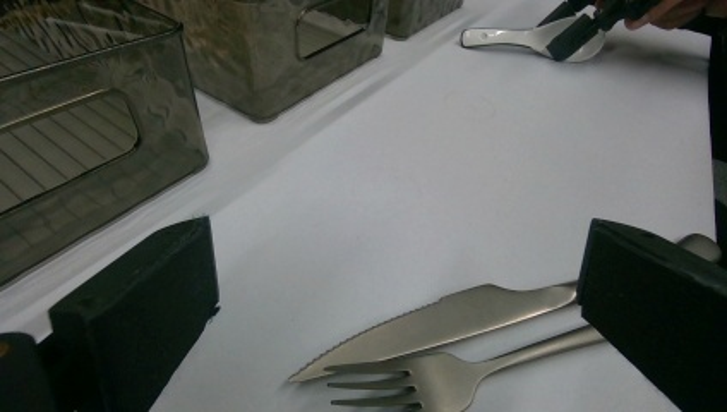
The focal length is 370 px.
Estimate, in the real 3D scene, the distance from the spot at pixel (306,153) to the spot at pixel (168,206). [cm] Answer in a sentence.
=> Going straight from the spot at pixel (306,153) to the spot at pixel (168,206) covers 8.3 cm.
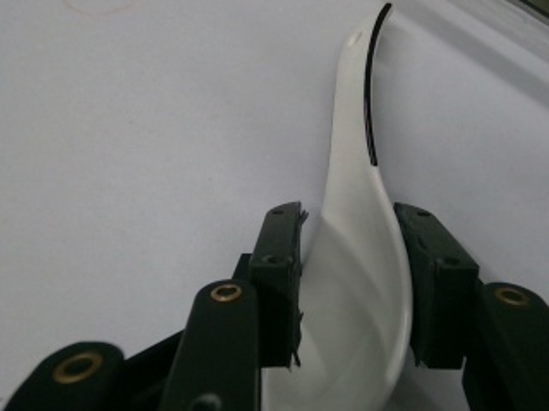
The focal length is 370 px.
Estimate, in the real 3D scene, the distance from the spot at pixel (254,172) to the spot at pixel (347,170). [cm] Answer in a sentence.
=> Going straight from the spot at pixel (254,172) to the spot at pixel (347,170) covers 3.6 cm.
